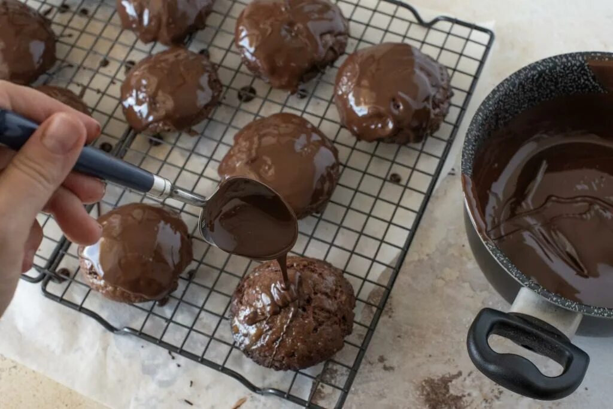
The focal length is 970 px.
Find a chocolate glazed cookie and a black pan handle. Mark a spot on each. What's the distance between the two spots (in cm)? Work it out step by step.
Chocolate glazed cookie: pixel (295, 318), depth ≈ 59.3 cm
Black pan handle: pixel (519, 364), depth ≈ 48.7 cm
Difference across the image ≈ 11.4 cm
Depth difference = 59.3 − 48.7 = 10.6 cm
Distance = √(difference across the image² + depth difference²) = √(11.4² + 10.6²) = 15.6 cm
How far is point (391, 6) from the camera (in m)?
0.741
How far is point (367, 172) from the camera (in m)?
0.680
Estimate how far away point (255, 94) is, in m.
0.714
